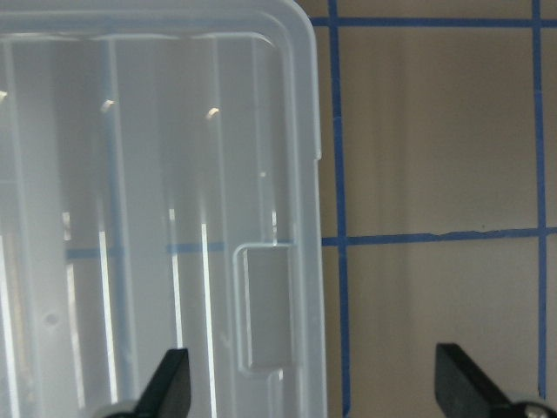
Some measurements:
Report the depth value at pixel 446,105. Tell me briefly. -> Roughly 452 millimetres from the viewpoint.
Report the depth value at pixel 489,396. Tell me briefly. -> Roughly 111 millimetres from the viewpoint.
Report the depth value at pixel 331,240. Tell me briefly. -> Roughly 450 millimetres from the viewpoint.
